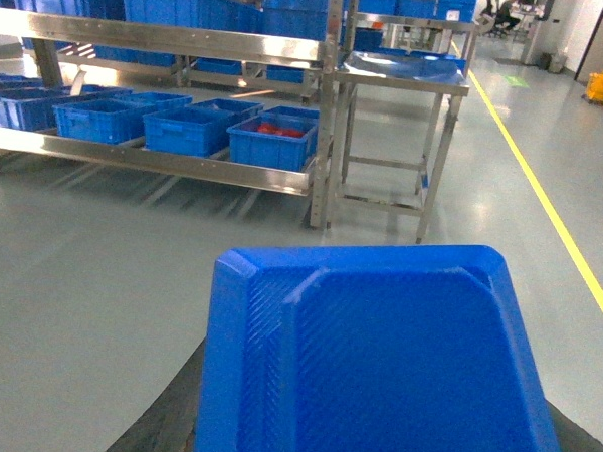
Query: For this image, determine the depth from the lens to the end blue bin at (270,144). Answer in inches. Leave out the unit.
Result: 70.9
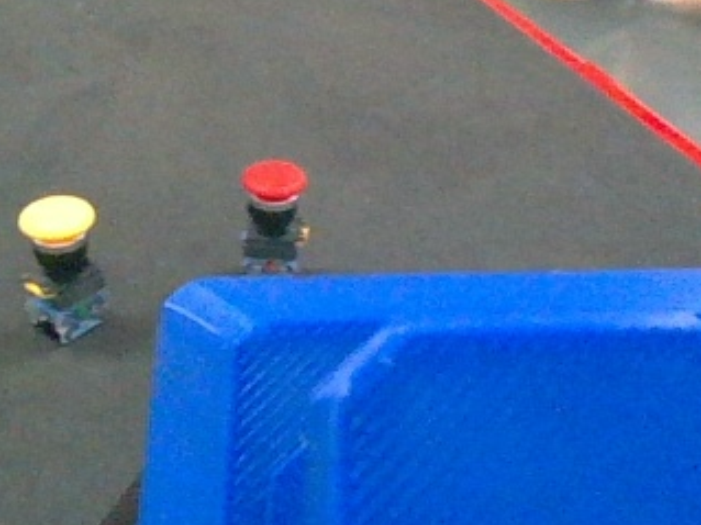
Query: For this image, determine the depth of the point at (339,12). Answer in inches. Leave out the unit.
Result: 41.2
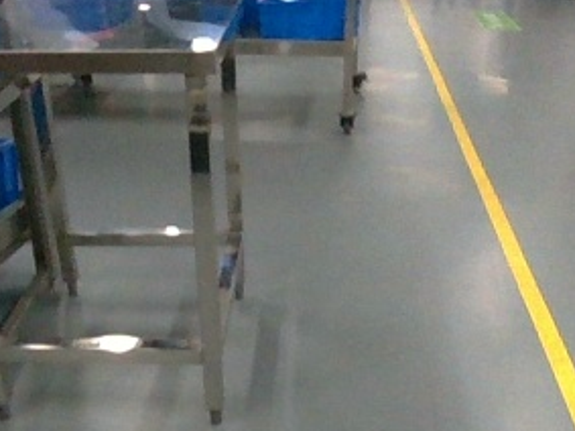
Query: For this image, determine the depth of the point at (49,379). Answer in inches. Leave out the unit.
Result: 73.6
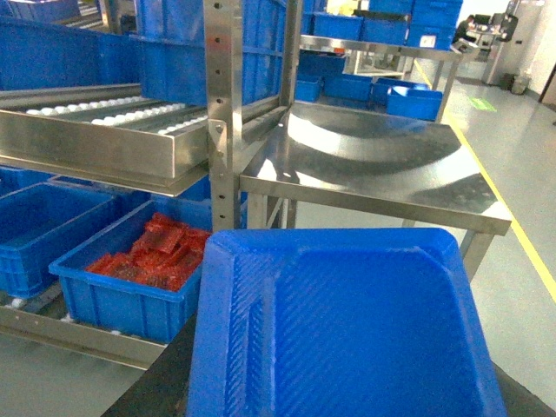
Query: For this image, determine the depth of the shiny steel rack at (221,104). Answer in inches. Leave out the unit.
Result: 24.6
